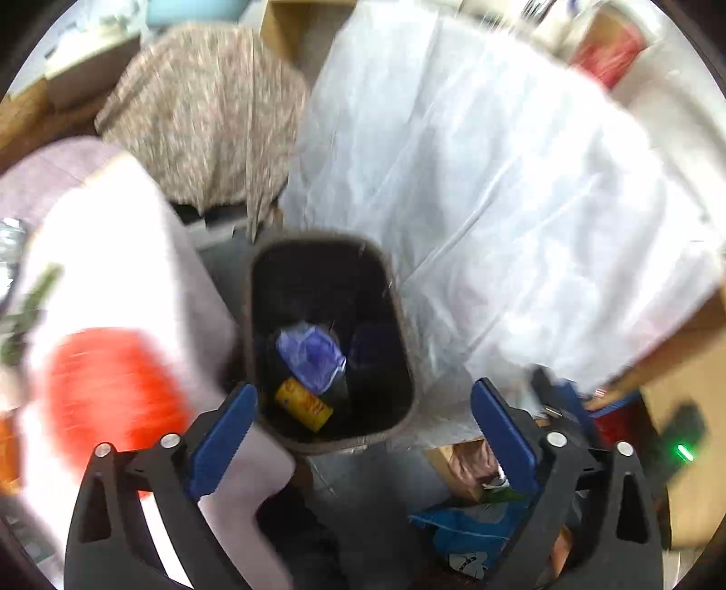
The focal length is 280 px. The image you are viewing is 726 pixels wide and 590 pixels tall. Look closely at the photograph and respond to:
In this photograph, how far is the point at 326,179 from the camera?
0.534m

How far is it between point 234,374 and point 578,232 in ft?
1.368

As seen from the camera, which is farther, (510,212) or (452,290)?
(452,290)

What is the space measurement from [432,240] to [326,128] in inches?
12.73

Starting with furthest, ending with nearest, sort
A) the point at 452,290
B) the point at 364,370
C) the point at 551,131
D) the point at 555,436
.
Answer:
the point at 364,370, the point at 452,290, the point at 551,131, the point at 555,436

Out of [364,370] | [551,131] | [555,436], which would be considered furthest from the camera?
[364,370]

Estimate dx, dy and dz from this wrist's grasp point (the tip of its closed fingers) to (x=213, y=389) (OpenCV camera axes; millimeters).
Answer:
(-95, 19, 22)

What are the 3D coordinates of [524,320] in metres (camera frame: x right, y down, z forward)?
(0.188, 0.019, 0.288)

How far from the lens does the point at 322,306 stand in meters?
0.553

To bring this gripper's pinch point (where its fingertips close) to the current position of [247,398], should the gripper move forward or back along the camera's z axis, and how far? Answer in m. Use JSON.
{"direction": "back", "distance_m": 0.032}

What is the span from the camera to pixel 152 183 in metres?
0.178

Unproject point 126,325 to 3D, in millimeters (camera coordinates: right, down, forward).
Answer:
(-136, 12, 117)

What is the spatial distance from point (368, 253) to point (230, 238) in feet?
2.514

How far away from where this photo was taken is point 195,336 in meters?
0.163

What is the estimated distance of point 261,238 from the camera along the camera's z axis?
94.7cm

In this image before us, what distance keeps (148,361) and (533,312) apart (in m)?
0.352

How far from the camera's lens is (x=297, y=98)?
2.039 ft

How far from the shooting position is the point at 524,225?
0.267m

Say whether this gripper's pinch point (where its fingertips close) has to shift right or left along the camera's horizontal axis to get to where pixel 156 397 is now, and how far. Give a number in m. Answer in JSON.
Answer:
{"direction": "left", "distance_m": 0.104}

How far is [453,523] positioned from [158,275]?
899 mm

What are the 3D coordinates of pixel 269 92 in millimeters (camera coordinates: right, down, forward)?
(-248, -555, 545)

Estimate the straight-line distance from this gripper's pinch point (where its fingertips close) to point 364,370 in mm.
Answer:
389

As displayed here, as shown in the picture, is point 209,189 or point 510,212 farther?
point 209,189

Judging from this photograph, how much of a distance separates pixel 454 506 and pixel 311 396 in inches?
28.38

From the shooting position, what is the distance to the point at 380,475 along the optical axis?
30.64 inches

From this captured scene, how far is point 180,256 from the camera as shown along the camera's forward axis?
182mm

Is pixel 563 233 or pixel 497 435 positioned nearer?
pixel 497 435
